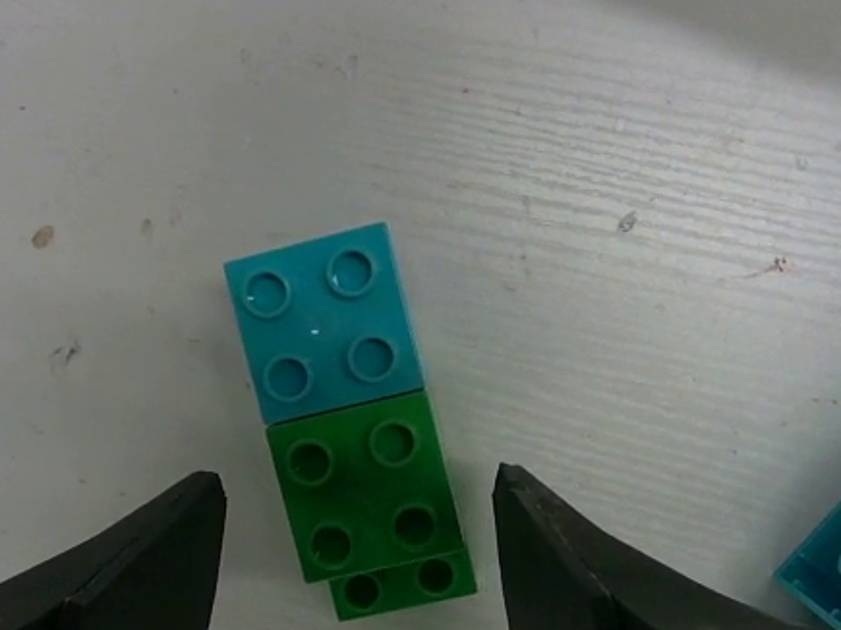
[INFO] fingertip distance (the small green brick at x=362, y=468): 8 mm
